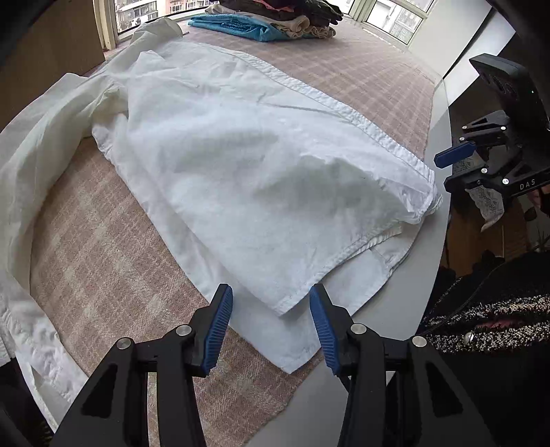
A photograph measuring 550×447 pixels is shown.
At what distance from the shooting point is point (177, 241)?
128mm

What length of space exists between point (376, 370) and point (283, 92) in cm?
23.2

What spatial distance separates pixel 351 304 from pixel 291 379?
0.067m

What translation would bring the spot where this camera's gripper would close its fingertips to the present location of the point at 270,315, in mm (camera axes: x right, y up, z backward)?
(-1, -16, 7)

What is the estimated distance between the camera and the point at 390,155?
0.170 metres

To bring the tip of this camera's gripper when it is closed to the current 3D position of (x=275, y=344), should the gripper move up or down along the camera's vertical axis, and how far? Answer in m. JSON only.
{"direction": "down", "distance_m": 0.034}

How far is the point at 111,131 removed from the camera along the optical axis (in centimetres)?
14.3

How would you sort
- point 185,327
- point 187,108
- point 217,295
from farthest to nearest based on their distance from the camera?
point 187,108, point 217,295, point 185,327

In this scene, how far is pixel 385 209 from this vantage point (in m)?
0.149

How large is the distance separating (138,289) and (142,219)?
0.050 meters

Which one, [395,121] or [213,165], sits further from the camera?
[395,121]

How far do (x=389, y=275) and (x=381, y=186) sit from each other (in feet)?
0.233

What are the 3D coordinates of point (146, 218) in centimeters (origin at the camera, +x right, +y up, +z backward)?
(-9.1, 1.0, -13.3)

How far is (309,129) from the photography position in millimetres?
164

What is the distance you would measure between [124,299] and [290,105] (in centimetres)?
21.4

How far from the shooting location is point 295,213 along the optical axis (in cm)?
13.9

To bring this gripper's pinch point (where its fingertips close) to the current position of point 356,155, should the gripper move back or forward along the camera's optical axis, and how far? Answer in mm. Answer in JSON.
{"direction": "forward", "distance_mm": 27}

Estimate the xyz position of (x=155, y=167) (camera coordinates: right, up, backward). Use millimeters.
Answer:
(-84, 46, -129)

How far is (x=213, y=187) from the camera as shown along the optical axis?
13.4 cm

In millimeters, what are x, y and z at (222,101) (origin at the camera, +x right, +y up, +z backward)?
(-46, 119, -161)

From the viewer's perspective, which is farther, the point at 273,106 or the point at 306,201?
the point at 273,106

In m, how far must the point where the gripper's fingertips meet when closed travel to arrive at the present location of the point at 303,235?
0.039

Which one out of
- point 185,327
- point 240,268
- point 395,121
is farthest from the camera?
point 395,121

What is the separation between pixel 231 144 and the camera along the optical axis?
0.135 metres

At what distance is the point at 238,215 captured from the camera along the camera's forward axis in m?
0.131

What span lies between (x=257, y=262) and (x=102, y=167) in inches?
6.44

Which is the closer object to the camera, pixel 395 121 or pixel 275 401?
pixel 275 401
